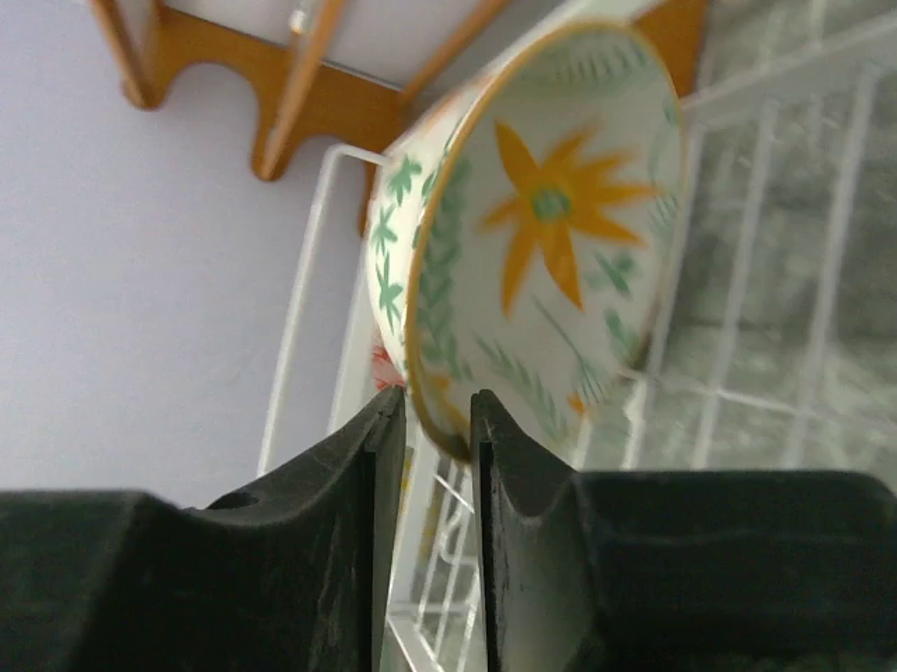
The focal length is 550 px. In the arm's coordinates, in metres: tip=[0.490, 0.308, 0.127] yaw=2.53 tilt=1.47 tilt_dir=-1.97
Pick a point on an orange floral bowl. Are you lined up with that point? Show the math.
Orange floral bowl: pixel (578, 147)
Where the gripper would land if it went straight down: (447, 394)
Error right in the image ≈ 0.024 m
Error up in the image ≈ 0.082 m
Image right, in the arm's axes = (cos(yaw), sin(yaw)) = (cos(2.53), sin(2.53)) = (-0.819, 0.574)
Image up, in the arm's axes = (-sin(yaw), cos(yaw)) = (-0.574, -0.819)
Move = error right × image right + error up × image up = 0.024 × (-0.819, 0.574) + 0.082 × (-0.574, -0.819) = (-0.067, -0.053) m
Target = tip + move = (0.490, 0.308) + (-0.067, -0.053) = (0.423, 0.255) m
Distance to move = √((-0.067)² + (-0.053)²) = 0.085 m
Lined up (within 0.02 m)? 0.085 ≥ 0.02, so no
